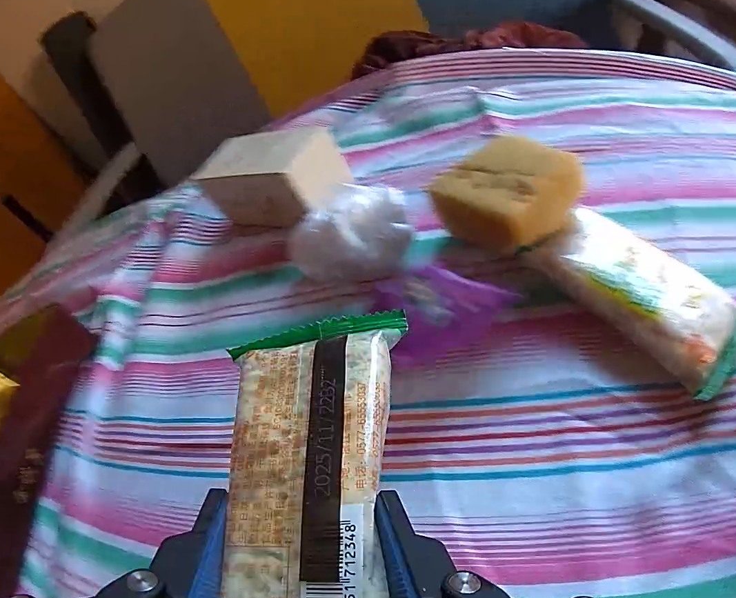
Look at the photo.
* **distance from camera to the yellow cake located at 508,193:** 17.3 cm
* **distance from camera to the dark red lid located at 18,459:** 19.6 cm
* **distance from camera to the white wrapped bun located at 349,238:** 21.7 cm
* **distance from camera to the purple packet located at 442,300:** 16.0 cm
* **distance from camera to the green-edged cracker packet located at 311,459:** 10.1 cm
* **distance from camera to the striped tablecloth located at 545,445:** 14.0 cm
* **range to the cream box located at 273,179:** 24.7 cm
